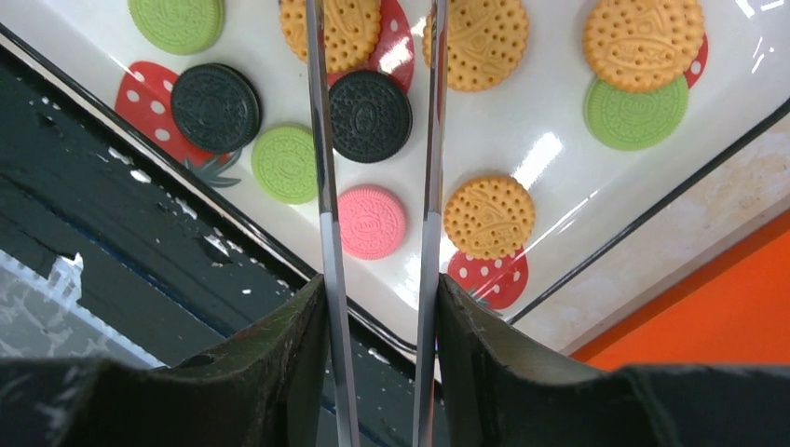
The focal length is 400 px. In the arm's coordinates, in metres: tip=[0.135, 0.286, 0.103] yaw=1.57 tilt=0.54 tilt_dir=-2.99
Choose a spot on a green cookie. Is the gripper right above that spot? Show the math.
Green cookie: at (632, 120)
Where the gripper would land: (400, 214)
Gap right in the picture ≈ 0.113 m
Gap up in the picture ≈ 0.054 m
Picture right, in the arm's axes = (cos(yaw), sin(yaw)) = (cos(1.57), sin(1.57)) = (0.001, 1.000)
Picture up, in the arm's axes = (-sin(yaw), cos(yaw)) = (-1.000, 0.001)
Move = gap right × picture right + gap up × picture up = 0.113 × (0.001, 1.000) + 0.054 × (-1.000, 0.001) = (-0.054, 0.113) m
Goal = tip + move = (0.135, 0.286) + (-0.054, 0.113) = (0.081, 0.399) m
Length of the move = √((-0.054)² + 0.113²) = 0.125 m
Lined up (within 0.02 m)? 0.125 ≥ 0.02, so no
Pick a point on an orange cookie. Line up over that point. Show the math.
Orange cookie: at (489, 209)
Where the gripper would land: (400, 214)
Gap right in the picture ≈ 0.048 m
Gap up in the picture ≈ 0.006 m
Picture right, in the arm's axes = (cos(yaw), sin(yaw)) = (cos(1.57), sin(1.57)) = (0.001, 1.000)
Picture up, in the arm's axes = (-sin(yaw), cos(yaw)) = (-1.000, 0.001)
Move = gap right × picture right + gap up × picture up = 0.048 × (0.001, 1.000) + 0.006 × (-1.000, 0.001) = (-0.006, 0.048) m
Goal = tip + move = (0.135, 0.286) + (-0.006, 0.048) = (0.129, 0.334) m
Length of the move = √((-0.006)² + 0.048²) = 0.048 m
Lined up already (within 0.02 m)? 0.048 ≥ 0.02, so no
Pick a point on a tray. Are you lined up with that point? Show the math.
Tray: at (517, 132)
Where the gripper would land: (400, 214)
Gap right in the picture ≈ 0.060 m
Gap up in the picture ≈ 0.047 m
Picture right, in the arm's axes = (cos(yaw), sin(yaw)) = (cos(1.57), sin(1.57)) = (0.001, 1.000)
Picture up, in the arm's axes = (-sin(yaw), cos(yaw)) = (-1.000, 0.001)
Move = gap right × picture right + gap up × picture up = 0.060 × (0.001, 1.000) + 0.047 × (-1.000, 0.001) = (-0.047, 0.060) m
Goal = tip + move = (0.135, 0.286) + (-0.047, 0.060) = (0.088, 0.346) m
Length of the move = √((-0.047)² + 0.060²) = 0.076 m
Lined up (within 0.02 m)? 0.076 ≥ 0.02, so no
